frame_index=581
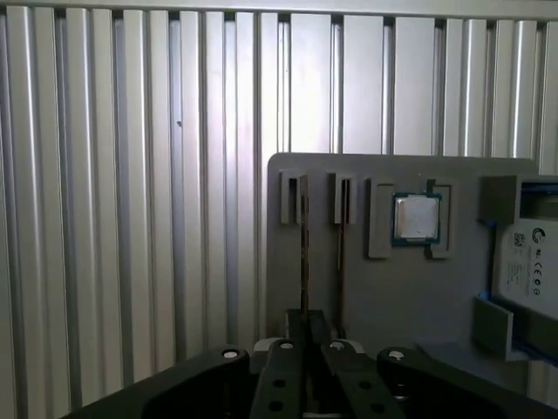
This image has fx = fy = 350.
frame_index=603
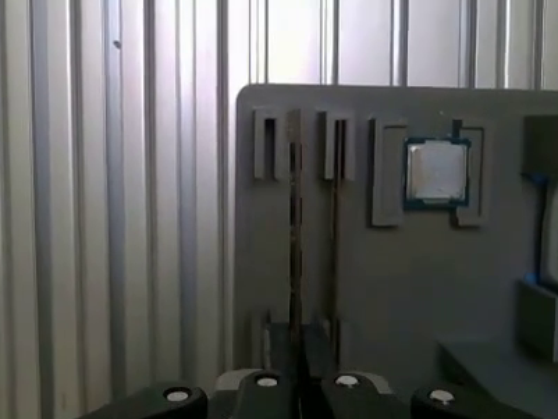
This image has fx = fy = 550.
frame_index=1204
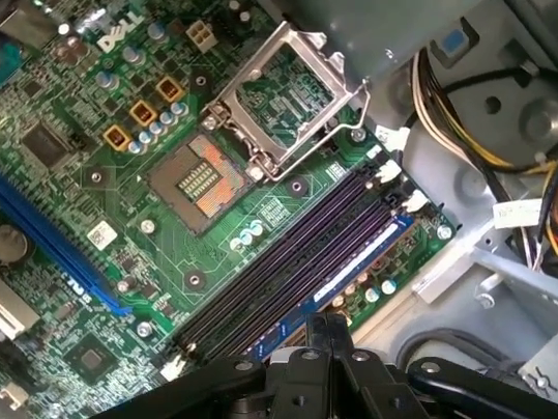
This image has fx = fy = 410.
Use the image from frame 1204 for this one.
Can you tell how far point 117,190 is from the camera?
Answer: 22.1 centimetres
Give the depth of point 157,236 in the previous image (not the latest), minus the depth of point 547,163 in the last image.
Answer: 10.6 centimetres
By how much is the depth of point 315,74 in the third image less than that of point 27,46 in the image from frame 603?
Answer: 6.9 centimetres
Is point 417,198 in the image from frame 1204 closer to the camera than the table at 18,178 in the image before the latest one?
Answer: yes
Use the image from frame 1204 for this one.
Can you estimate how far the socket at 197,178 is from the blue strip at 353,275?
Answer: 9.6 centimetres
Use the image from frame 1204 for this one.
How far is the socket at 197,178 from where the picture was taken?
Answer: 22.0 centimetres
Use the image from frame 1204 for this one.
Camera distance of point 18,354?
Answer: 22.6 centimetres
